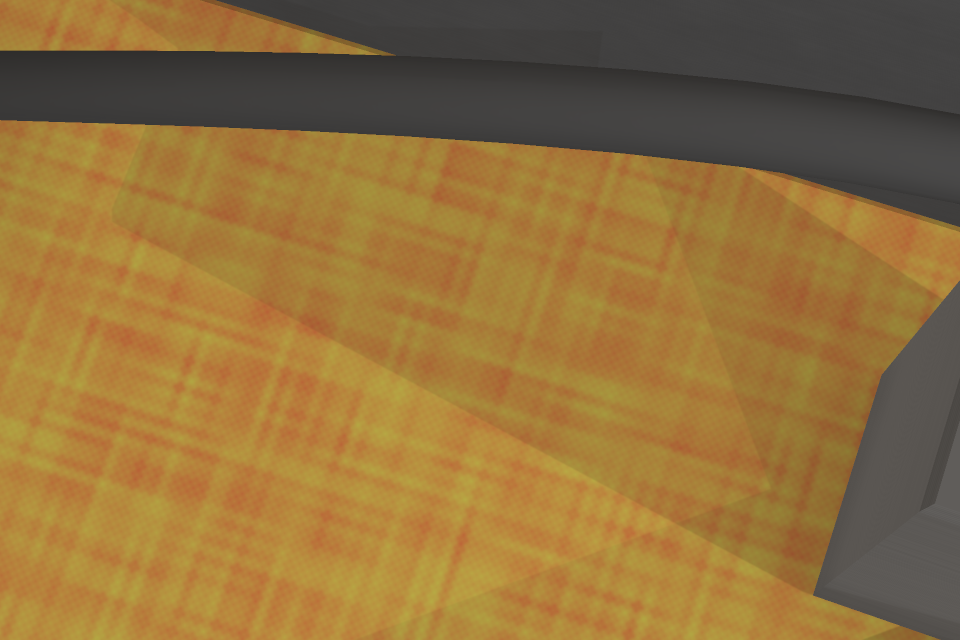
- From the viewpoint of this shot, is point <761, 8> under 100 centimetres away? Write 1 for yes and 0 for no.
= 1
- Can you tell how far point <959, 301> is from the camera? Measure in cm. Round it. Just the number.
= 42
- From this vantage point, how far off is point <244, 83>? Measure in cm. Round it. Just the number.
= 37
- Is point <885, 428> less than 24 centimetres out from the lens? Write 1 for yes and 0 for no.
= 0
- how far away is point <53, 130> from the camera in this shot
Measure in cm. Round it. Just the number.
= 54
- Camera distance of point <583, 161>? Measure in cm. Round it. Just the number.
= 54
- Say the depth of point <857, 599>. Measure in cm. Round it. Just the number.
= 49
